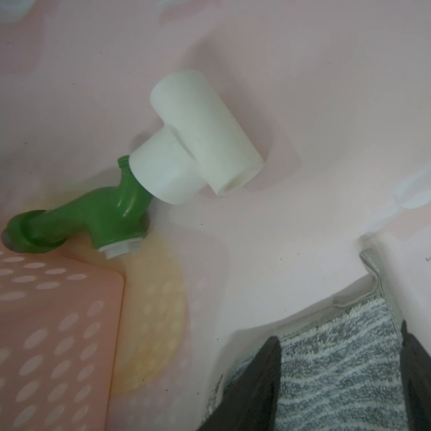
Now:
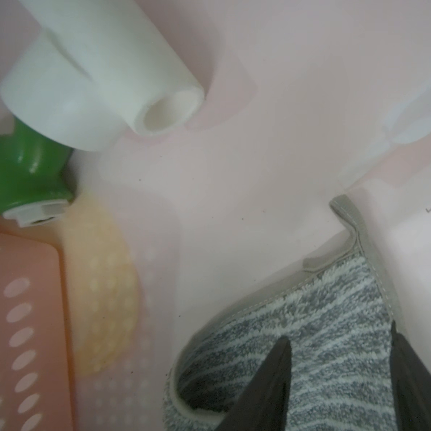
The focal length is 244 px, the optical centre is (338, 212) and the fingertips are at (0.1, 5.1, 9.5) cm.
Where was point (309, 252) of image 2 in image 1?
[338, 291]
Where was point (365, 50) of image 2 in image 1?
[383, 141]
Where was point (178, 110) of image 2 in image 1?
[244, 177]
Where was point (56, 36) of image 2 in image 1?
[178, 132]
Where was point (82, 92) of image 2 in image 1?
[186, 168]
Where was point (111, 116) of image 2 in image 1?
[200, 181]
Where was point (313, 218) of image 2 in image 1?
[339, 262]
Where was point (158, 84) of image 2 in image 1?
[241, 166]
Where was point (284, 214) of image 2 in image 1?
[316, 257]
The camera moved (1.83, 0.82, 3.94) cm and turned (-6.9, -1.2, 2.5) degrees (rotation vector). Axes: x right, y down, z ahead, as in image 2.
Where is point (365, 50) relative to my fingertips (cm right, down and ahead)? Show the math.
Match in image 1: (383, 141)
Lens distortion: small
Without the rotation = (383, 141) rotated by (6.9, 1.2, -2.5) degrees = (386, 105)
Shift in y = 105 − 50 = 55 px
Pixels from centre = 105 − 212 = -107 px
Depth = (focal length × move down − pixels from centre × move ahead) / shift = (244 × 0.82 − (-107) × 3.94) / 55 = (200.08 − (-421.58)) / 55 = 621.66 / 55 = 11.3 cm
Right of the camera ≈ 1.3 cm
Down from the camera ≈ -7.0 cm
From the fingertips = (right, down, depth) − fingertips = (1.3, -7.0, 11.3) − (0.1, 5.1, 9.5) = (1.2, -12.1, 1.8) cm
Is that point where the fingertips would close? no
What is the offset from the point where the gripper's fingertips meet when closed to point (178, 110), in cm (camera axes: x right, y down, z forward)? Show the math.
Match in image 1: (244, 177)
Lens distortion: small
Without the rotation = (244, 177) rotated by (6.9, 1.2, -2.5) degrees = (246, 151)
Shift in x = 246 − 178 = 68 px
Pixels from centre = 246 − 338 = -92 px
Depth = (focal length × move right − pixels from centre × move ahead) / shift = (244 × 1.83 − (-92) × 3.94) / 68 = (446.52 − (-362.48)) / 68 = 809 / 68 = 11.9 cm
Right of the camera ≈ -7.8 cm
Down from the camera ≈ -4.7 cm
From the fingertips = (right, down, depth) − fingertips = (-7.8, -4.7, 11.9) − (0.1, 5.1, 9.5) = (-7.9, -9.8, 2.4) cm
Is that point where the fingertips would close? no
